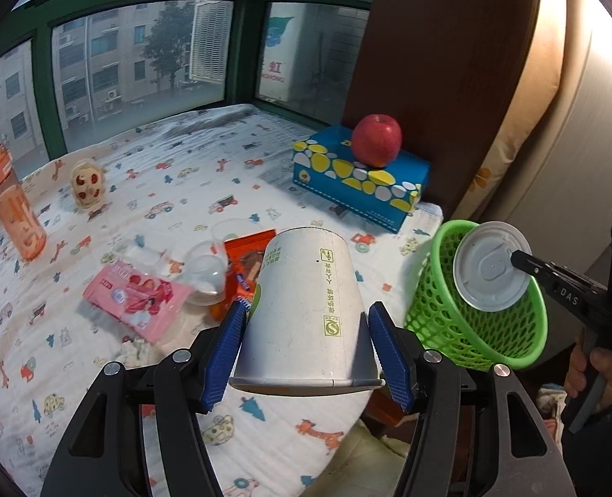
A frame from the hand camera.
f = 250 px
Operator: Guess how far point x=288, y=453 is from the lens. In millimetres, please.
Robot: 182 mm
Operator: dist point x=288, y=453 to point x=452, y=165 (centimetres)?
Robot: 52.3 cm
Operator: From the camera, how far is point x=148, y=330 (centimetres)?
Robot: 20.6 cm
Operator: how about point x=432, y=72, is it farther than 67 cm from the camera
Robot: nope
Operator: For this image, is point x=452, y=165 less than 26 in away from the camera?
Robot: yep
